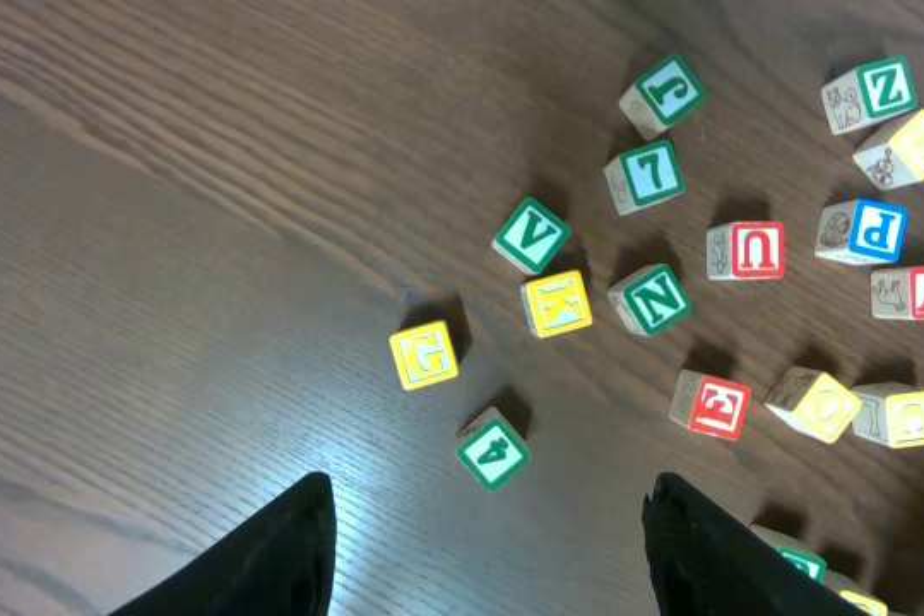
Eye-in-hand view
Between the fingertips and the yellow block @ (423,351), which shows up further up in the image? the yellow block @ (423,351)
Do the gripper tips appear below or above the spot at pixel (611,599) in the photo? above
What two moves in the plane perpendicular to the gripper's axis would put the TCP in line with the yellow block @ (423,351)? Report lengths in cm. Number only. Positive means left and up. (3.2, -7.6)
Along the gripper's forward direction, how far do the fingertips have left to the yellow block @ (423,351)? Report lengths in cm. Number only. 18.0
